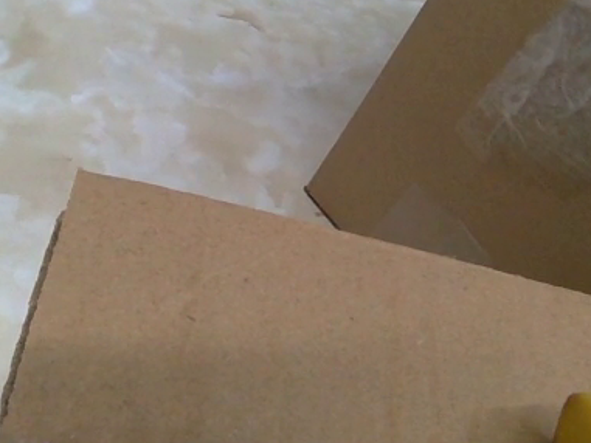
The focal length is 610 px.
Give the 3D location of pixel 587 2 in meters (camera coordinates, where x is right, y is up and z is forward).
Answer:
(0.084, 0.064, 0.180)

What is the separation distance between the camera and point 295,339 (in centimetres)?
9.6

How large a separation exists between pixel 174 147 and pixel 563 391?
21.0 cm

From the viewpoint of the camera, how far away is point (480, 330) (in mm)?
111

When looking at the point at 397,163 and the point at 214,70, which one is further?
the point at 214,70

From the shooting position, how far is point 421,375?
103 mm

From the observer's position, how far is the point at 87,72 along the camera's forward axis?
28.4 centimetres

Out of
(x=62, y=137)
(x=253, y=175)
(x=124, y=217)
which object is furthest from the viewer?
(x=253, y=175)

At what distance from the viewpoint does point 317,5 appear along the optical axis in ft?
1.213

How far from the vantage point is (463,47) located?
0.219 meters

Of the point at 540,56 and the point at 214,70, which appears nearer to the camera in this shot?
the point at 540,56

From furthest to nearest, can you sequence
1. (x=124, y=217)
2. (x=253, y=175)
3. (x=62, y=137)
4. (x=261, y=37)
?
(x=261, y=37) → (x=253, y=175) → (x=62, y=137) → (x=124, y=217)

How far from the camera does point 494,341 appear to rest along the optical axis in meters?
0.111

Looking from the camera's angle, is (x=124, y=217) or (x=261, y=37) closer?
(x=124, y=217)

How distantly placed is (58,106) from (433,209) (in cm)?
17.3

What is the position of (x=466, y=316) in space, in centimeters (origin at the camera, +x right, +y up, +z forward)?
(3.0, -1.7, 11.2)

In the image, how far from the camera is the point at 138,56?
299 mm

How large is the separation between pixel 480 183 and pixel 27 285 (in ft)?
0.584

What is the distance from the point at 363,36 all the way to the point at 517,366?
29.5 cm

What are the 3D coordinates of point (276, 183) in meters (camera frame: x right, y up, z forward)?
(-0.009, 0.018, 0.293)

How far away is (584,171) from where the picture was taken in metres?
0.209

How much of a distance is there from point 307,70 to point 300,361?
0.265m

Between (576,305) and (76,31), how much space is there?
26.2cm
